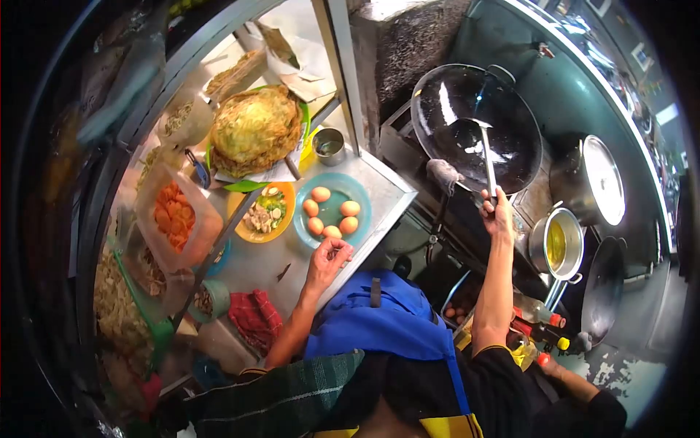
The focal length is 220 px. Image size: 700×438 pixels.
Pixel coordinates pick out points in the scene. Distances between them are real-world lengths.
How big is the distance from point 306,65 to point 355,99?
142 millimetres

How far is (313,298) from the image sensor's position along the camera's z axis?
44.0 centimetres

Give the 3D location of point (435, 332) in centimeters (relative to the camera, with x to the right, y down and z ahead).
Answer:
(12.2, 15.9, 29.0)

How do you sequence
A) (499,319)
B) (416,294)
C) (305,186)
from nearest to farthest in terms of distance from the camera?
1. (499,319)
2. (416,294)
3. (305,186)

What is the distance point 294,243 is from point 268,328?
0.917 feet

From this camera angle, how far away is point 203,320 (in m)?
0.587

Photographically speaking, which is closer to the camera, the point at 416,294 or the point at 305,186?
the point at 416,294

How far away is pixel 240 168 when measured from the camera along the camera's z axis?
0.329m

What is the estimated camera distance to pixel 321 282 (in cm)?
44.6

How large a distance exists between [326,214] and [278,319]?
1.155ft

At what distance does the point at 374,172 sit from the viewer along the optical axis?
64.5 cm

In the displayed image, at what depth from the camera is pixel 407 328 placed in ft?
1.041

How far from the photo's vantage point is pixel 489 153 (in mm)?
525

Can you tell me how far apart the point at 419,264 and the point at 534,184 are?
0.824m

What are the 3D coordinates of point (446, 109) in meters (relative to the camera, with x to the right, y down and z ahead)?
(0.282, -0.353, 0.572)

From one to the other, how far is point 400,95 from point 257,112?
1.791ft

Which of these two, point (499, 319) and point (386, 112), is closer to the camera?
point (499, 319)

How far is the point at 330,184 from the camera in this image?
2.075ft

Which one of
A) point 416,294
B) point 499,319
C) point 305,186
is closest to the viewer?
point 499,319

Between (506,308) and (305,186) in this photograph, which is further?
(305,186)

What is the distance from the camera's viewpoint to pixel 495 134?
628 millimetres

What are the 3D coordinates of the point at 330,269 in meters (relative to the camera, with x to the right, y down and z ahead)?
(-0.046, 0.090, 0.454)

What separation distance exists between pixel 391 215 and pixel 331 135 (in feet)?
0.993
